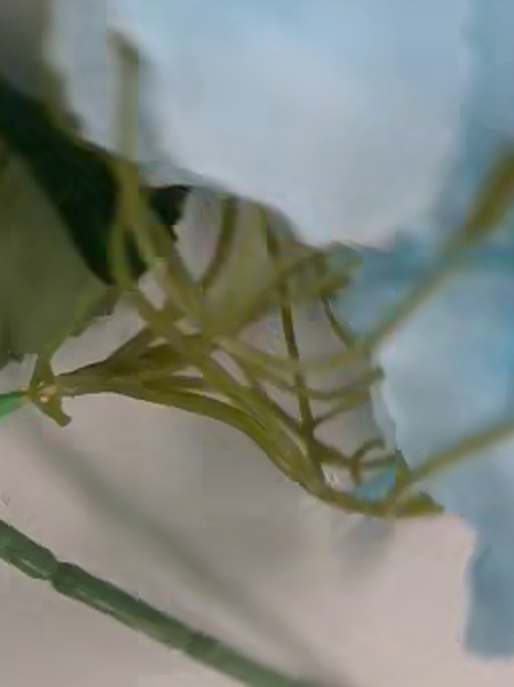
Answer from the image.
Q1. Give me the depth of the spot at pixel (33, 302).
[A] 69mm
[B] 136mm
[C] 35mm
[D] 270mm
A1. B

Q2. Give me the depth of the spot at pixel (83, 434).
[A] 98mm
[B] 153mm
A2. B

Q3. Give me the depth of the spot at pixel (41, 328).
[A] 139mm
[B] 293mm
A3. A

Q4. Give me the depth of the spot at pixel (225, 545).
[A] 170mm
[B] 343mm
A4. A

Q5. Give me the depth of the spot at pixel (17, 647).
[A] 265mm
[B] 170mm
[C] 109mm
A5. B

Q6. Give me the depth of the spot at pixel (163, 673).
[A] 181mm
[B] 128mm
A6. A

Q7. Give the depth of the spot at pixel (137, 324) relative to the camera.
[A] 70mm
[B] 145mm
[C] 49mm
[D] 101mm
A7. B

